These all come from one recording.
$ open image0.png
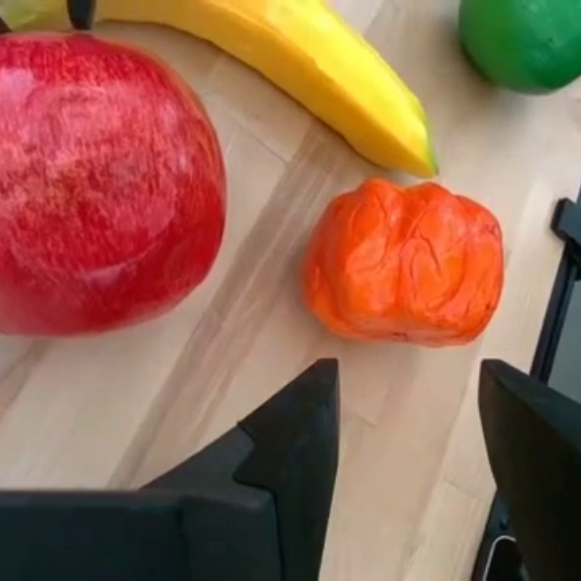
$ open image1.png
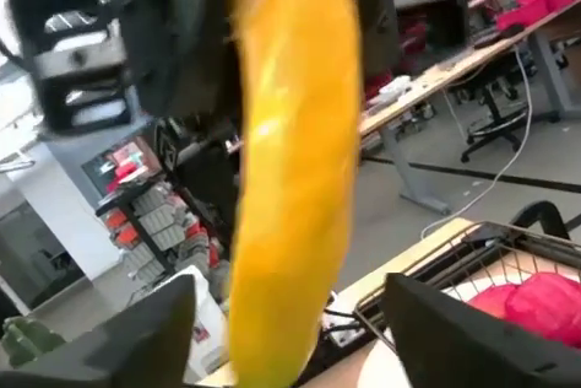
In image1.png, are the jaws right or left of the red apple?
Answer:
left
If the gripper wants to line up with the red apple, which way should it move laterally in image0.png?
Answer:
left
